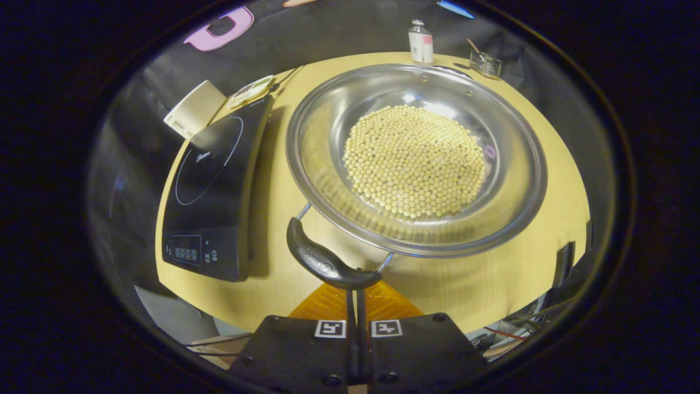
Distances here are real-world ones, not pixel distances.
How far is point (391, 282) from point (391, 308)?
88mm

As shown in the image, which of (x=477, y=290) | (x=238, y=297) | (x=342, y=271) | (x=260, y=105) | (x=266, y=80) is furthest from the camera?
(x=266, y=80)

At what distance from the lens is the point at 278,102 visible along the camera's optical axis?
1.111ft

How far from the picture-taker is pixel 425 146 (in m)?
0.20

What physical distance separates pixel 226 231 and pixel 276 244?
0.07 m

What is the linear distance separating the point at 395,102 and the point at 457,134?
0.11 m

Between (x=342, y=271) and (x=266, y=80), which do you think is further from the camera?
(x=266, y=80)

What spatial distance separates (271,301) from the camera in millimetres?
180

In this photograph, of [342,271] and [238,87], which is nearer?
[342,271]

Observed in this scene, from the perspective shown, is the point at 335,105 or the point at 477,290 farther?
the point at 335,105

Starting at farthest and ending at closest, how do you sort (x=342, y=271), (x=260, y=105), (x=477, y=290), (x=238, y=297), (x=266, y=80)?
1. (x=266, y=80)
2. (x=260, y=105)
3. (x=238, y=297)
4. (x=477, y=290)
5. (x=342, y=271)

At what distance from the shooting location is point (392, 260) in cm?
17.3

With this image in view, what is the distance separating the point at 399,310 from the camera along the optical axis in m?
0.08

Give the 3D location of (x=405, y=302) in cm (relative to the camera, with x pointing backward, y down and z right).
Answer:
(-8.8, 7.0, 3.3)

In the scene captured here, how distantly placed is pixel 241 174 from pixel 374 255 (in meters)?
0.20

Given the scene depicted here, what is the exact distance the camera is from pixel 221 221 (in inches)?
6.89

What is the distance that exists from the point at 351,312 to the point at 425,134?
9.17 inches

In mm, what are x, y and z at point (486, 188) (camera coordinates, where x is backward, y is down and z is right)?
(-163, -18, 162)

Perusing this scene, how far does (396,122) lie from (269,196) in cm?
21.7

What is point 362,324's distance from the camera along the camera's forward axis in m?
0.07

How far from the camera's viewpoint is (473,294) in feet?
0.44

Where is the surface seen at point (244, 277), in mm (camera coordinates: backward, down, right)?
(-155, 98, -121)

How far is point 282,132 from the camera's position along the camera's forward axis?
0.926 feet
